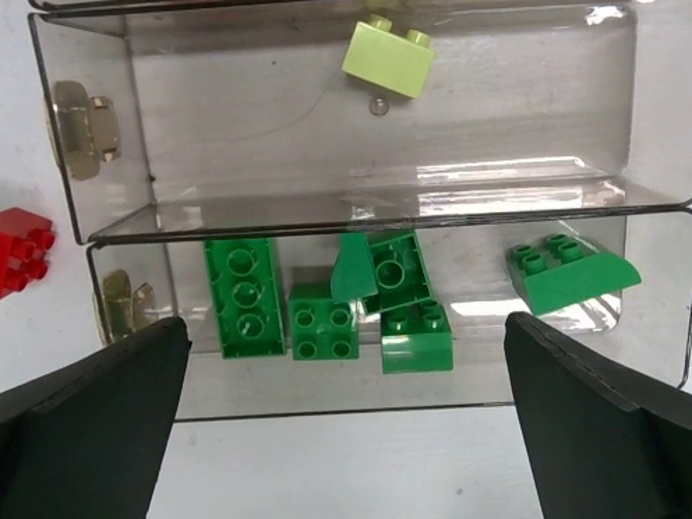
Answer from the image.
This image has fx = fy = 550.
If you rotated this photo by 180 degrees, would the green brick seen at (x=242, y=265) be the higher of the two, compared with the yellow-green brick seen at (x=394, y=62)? Yes
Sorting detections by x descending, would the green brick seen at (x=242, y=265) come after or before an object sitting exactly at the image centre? After
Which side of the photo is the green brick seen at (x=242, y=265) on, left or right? Left
